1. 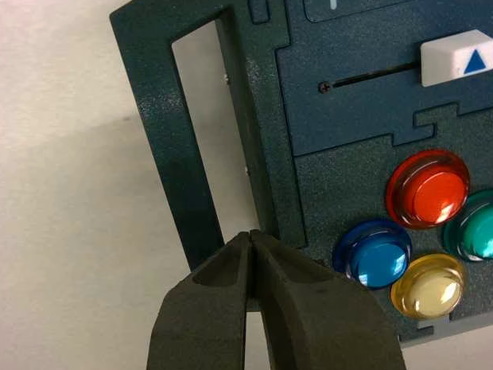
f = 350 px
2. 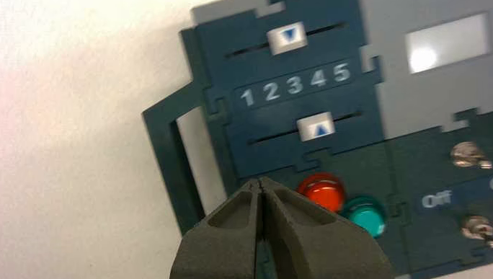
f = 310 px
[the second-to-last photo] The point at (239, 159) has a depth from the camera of 20.9 centimetres.
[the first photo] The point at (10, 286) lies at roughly 21.7 centimetres from the camera.
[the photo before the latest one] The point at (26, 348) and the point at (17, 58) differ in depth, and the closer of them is the point at (17, 58).
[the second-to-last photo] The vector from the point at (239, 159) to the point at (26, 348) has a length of 20.6 centimetres.
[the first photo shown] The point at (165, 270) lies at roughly 23.1 centimetres from the camera.
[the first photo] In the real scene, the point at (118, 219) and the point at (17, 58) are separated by 10.5 centimetres, point to point.
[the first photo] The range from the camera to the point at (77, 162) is 19.6 centimetres.
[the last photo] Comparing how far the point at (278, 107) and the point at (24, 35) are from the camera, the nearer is the point at (278, 107).
